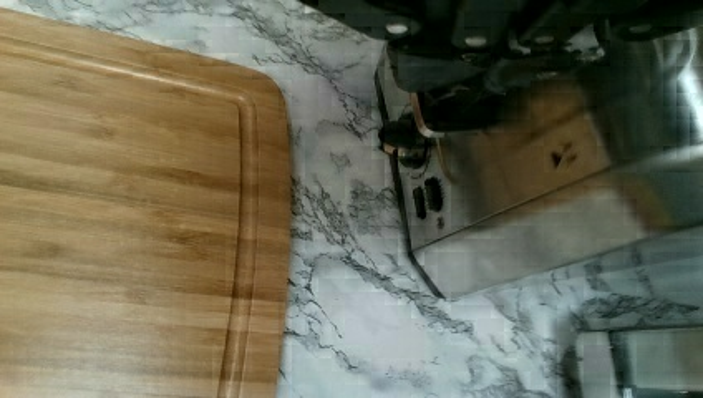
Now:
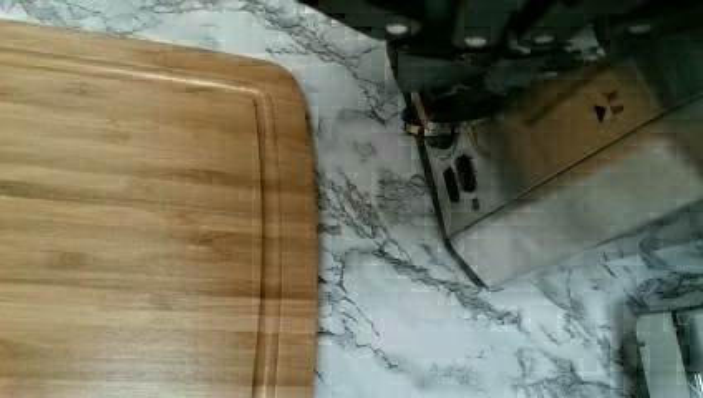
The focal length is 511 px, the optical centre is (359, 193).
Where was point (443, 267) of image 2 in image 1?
[405, 277]
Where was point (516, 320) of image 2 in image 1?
[469, 330]
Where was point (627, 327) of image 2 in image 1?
[569, 342]
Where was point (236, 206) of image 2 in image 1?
[214, 207]
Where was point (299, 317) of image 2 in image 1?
[268, 317]
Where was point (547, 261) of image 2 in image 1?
[502, 279]
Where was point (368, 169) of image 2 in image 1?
[342, 180]
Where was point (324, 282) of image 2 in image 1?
[293, 285]
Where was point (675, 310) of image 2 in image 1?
[612, 330]
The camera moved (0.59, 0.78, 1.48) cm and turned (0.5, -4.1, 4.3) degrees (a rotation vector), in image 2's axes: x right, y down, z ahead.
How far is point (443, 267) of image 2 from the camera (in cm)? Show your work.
In image 1: (405, 277)
Lens distortion: small
With the camera's turn undone = (405, 277) rotated by (-0.5, 4.1, -4.3) degrees = (449, 277)
Parallax in y = 277 - 267 = 10 px
Pixels from centre = 277 - 193 = 84 px
Depth = (focal length × move down - pixels from centre × move ahead) / parallax = (511 × 0.78 - 84 × 1.48) / 10 = (398.58 - 124.32) / 10 = 274.26 / 10 = 27.4 cm
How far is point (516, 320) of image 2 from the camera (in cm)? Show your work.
In image 1: (469, 330)
Lens distortion: small
With the camera's turn undone = (469, 330) rotated by (-0.5, 4.1, -4.3) degrees = (519, 327)
Parallax in y = 327 - 320 = 7 px, too small to triangulate
Depth ≈ 27.4 cm
